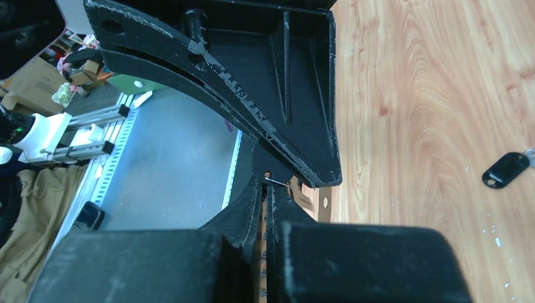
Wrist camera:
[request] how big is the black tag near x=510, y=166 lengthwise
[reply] At full length, the black tag near x=510, y=166 measures close to 4.8 centimeters.
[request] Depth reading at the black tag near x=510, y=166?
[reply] The z-distance from the camera to the black tag near x=510, y=166 is 28.2 centimeters.
